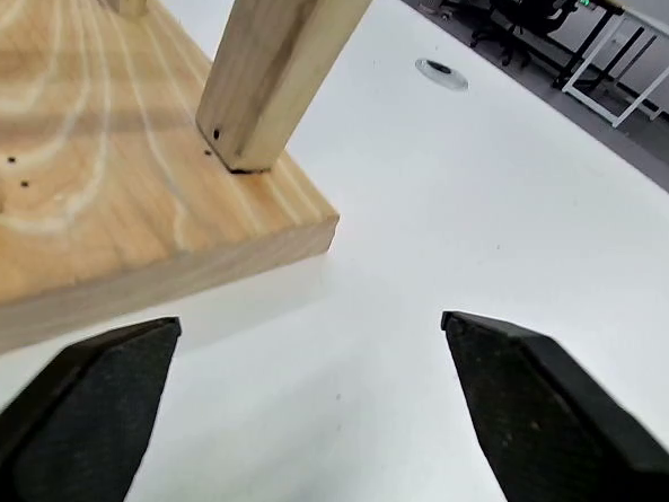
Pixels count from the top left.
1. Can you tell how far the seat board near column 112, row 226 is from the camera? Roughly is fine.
125 mm
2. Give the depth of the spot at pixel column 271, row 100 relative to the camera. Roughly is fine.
146 mm
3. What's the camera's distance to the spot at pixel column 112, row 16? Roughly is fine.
234 mm
